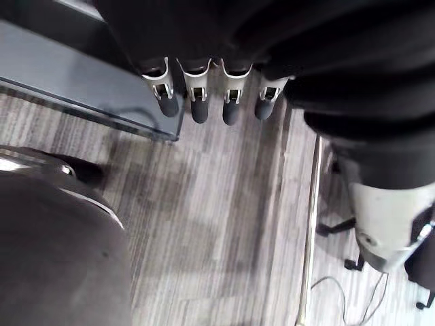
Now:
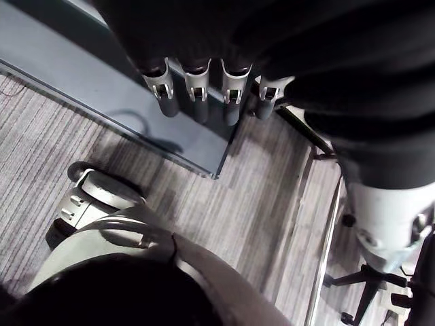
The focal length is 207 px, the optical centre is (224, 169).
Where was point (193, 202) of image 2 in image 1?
[165, 173]
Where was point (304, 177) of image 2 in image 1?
[285, 129]
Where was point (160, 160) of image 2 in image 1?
[116, 133]
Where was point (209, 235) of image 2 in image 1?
[190, 204]
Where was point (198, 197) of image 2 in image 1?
[169, 168]
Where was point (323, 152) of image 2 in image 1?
hidden
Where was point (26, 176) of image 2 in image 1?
out of view
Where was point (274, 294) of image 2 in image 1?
[271, 250]
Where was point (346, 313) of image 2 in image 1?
[349, 259]
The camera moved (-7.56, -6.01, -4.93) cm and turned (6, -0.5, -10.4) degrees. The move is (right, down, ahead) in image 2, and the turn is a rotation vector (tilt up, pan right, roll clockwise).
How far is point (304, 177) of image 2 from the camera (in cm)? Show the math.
Match in image 1: (285, 129)
Lens distortion: small
Corrected for the turn = (285, 129) rotated by (-6, 0.5, 10.4) degrees = (290, 163)
Parallax in x = 290 - 304 = -14 px
Pixels from centre = 290 - 224 = 66 px
Depth = (focal length * move right - pixels from centre * move ahead) / parallax = (207 * (-7.56) - 66 * (-4.93)) / (-14) = (-1564.92 - (-325.38)) / (-14) = -1239.54 / (-14) = 88.5 cm
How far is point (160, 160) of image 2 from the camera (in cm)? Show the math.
Match in image 1: (116, 133)
Lens distortion: small
Corrected for the turn = (116, 133) rotated by (-6, 0.5, 10.4) degrees = (126, 137)
Parallax in x = 126 - 160 = -34 px
Pixels from centre = 126 - 224 = -98 px
Depth = (focal length * move right - pixels from centre * move ahead) / parallax = (207 * (-7.56) - (-98) * (-4.93)) / (-34) = (-1564.92 - 483.14) / (-34) = -2048.06 / (-34) = 60.2 cm
